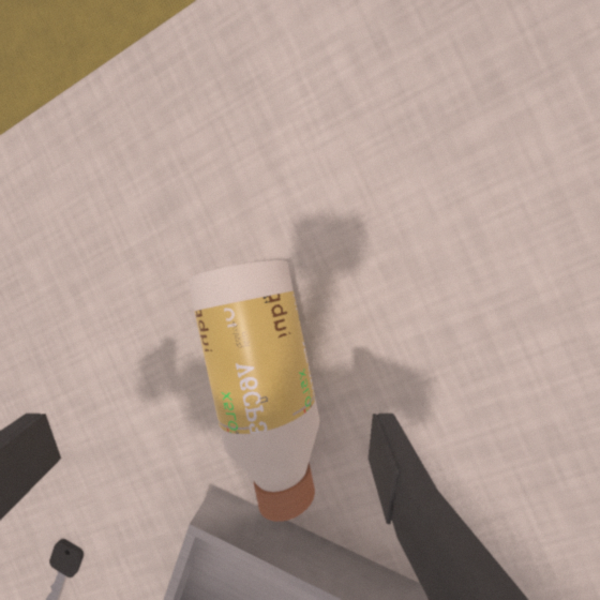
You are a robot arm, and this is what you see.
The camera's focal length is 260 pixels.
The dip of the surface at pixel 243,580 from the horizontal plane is 0 degrees.
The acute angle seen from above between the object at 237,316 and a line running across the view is 78 degrees.
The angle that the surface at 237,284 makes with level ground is 15 degrees.
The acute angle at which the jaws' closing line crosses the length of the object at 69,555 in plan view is 67 degrees.
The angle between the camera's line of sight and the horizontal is 81 degrees.
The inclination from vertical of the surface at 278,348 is 48 degrees.
